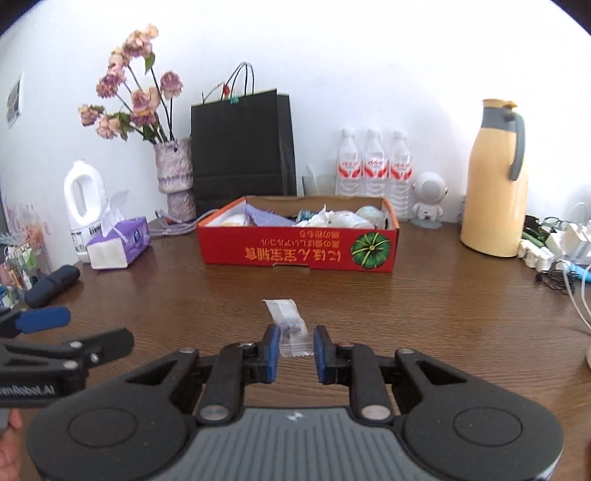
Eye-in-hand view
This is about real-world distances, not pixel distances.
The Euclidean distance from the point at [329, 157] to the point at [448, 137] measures 321 millimetres.
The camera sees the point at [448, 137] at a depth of 559 millimetres.
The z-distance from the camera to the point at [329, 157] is 668 millimetres.
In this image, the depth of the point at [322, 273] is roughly 416 millimetres.
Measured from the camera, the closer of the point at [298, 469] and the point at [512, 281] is the point at [298, 469].
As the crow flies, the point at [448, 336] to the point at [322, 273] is 209 millimetres.
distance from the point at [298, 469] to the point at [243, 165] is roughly 656 millimetres
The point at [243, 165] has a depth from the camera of 620 millimetres.
